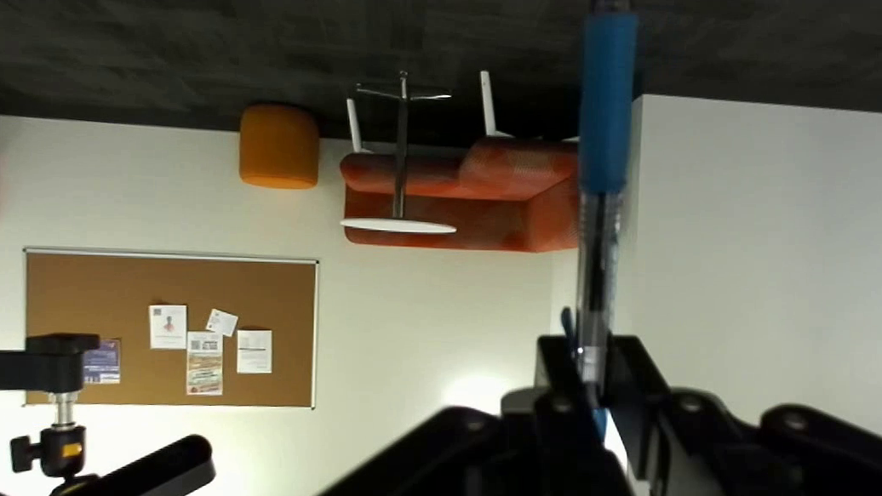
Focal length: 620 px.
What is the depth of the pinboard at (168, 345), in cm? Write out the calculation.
Physical span: about 119.4 cm
Opposite edges: (167, 405), (172, 253)
Span in pixels = sqrt((172 - 167)^2 + (405 - 253)^2) = 152 px
Distance from the camera = focal length * physical span / span in pixels = 620 * 119.4 / 152 = 487.0 cm
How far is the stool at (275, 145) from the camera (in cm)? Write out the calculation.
Physical span: about 54.5 cm
Opposite edges: (239, 144), (319, 147)
Span in pixels = sqrt((319 - 239)^2 + (147 - 144)^2) = 80 px
Distance from the camera = focal length * physical span / span in pixels = 620 * 54.5 / 80 = 422.4 cm
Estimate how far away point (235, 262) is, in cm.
487.5
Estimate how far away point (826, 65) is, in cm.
293.6
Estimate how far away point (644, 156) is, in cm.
357.8
